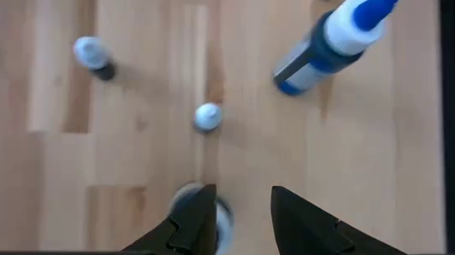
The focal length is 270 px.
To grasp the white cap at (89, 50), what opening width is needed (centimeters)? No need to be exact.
2

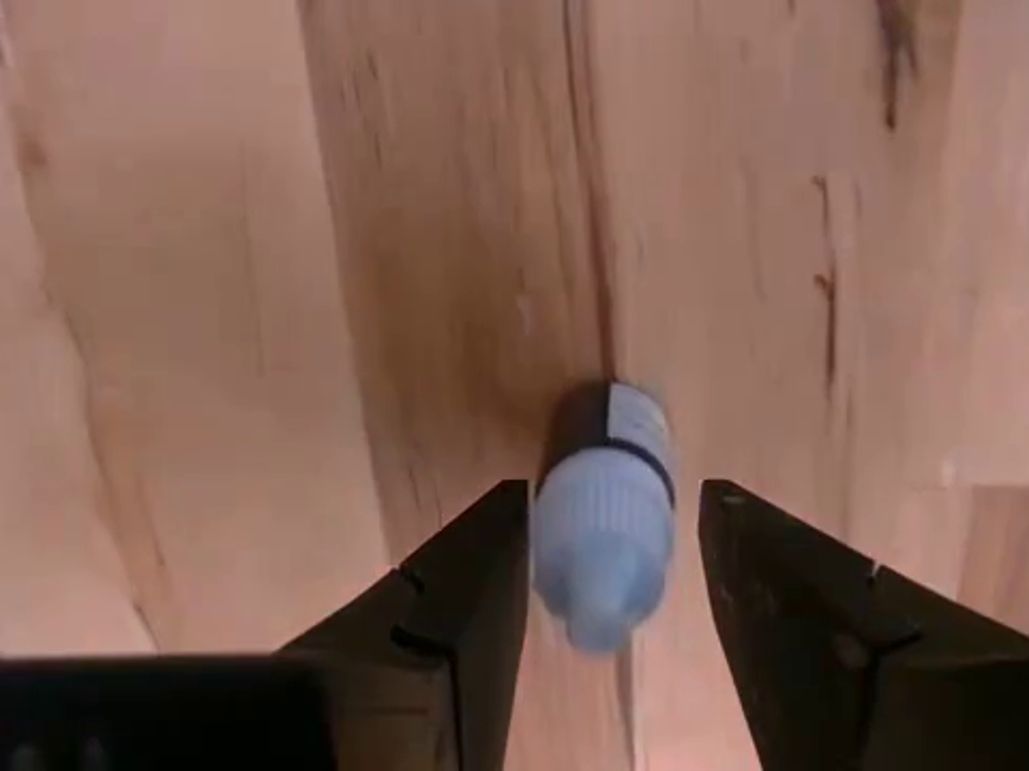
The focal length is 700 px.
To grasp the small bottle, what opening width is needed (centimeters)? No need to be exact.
2

